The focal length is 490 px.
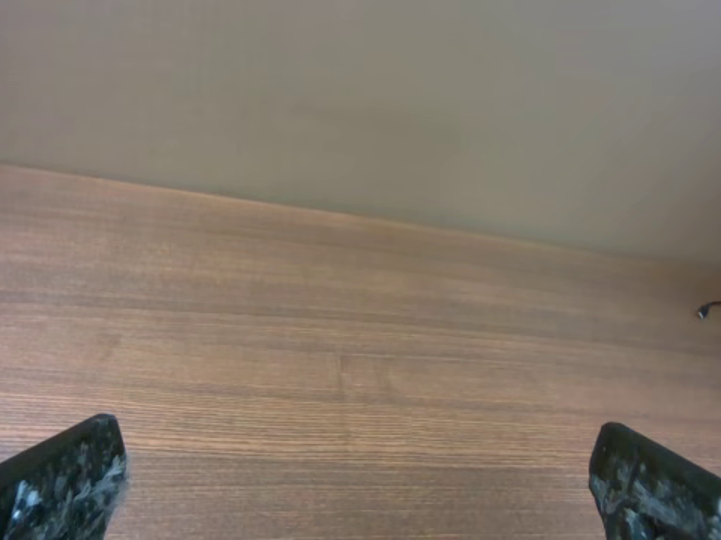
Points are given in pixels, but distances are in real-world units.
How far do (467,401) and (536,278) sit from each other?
27.1cm

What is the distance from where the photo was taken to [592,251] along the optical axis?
0.713 metres

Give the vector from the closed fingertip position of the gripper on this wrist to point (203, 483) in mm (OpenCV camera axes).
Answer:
(-87, 84, 173)

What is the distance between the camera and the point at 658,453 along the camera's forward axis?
0.252ft

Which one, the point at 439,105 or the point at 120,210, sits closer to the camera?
the point at 120,210

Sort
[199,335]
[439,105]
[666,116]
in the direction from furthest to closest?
1. [666,116]
2. [439,105]
3. [199,335]

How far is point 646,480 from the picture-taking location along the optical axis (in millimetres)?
78

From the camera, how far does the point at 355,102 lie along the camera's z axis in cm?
57.8

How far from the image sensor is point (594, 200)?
2.253 ft

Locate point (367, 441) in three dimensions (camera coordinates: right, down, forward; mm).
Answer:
(5, 113, 319)

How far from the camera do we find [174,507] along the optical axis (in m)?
0.253

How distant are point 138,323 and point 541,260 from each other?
495 mm

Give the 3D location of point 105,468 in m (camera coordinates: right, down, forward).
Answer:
(-0.046, 0.036, 0.088)

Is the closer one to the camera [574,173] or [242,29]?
[242,29]

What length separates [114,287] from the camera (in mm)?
401

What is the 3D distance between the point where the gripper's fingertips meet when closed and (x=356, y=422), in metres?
0.246

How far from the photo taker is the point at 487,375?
1.330ft

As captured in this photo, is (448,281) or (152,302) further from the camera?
(448,281)

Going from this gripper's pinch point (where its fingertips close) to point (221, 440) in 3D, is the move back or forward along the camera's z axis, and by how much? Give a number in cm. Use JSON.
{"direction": "forward", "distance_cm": 20.1}

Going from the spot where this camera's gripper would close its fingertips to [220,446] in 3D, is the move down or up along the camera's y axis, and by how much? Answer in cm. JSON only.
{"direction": "down", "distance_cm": 7.2}

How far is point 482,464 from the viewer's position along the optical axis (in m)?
0.323

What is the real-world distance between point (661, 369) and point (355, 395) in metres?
0.322

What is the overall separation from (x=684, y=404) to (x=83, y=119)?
68.0 centimetres

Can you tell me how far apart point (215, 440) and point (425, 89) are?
459 millimetres

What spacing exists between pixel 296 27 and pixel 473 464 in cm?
46.8

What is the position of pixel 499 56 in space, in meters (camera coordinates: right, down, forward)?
(0.164, -0.252, 0.571)

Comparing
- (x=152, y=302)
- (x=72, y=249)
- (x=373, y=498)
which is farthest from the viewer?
(x=72, y=249)
